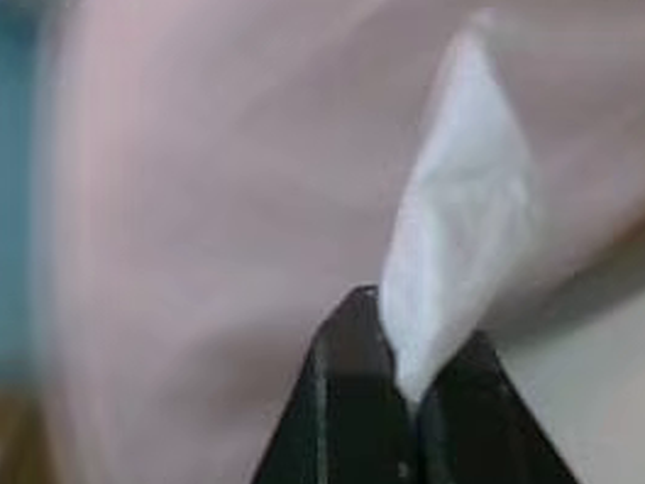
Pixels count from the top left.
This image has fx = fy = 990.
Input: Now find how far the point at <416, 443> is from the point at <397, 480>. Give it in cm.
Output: Approx. 0.4 cm.
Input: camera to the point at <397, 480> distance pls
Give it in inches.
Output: Approx. 3.0 in.
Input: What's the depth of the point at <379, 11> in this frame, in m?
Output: Approx. 0.162 m.
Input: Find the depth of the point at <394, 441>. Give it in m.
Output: Approx. 0.079 m.
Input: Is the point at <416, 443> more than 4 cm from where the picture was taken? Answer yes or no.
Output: Yes.
